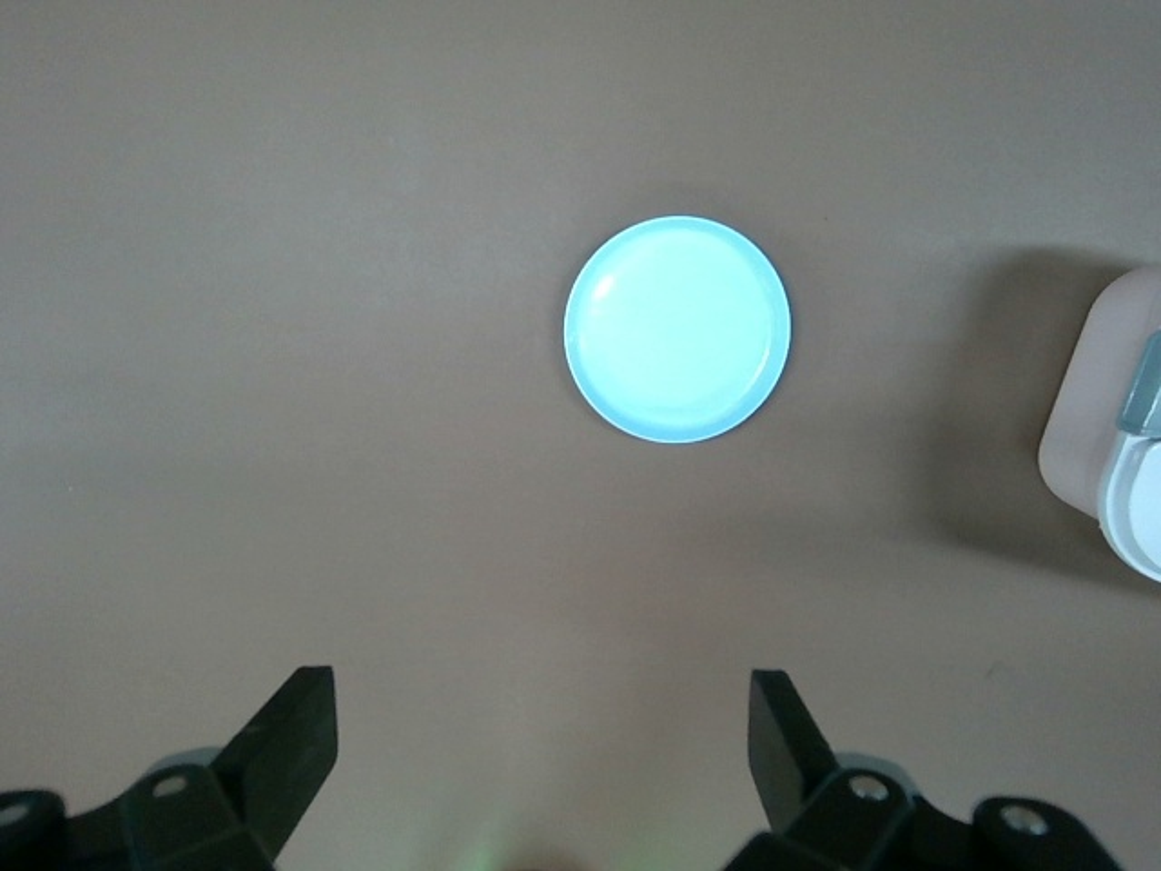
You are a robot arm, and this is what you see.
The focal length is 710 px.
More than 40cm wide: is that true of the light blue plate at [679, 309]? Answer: no
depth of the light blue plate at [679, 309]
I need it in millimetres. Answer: 587mm
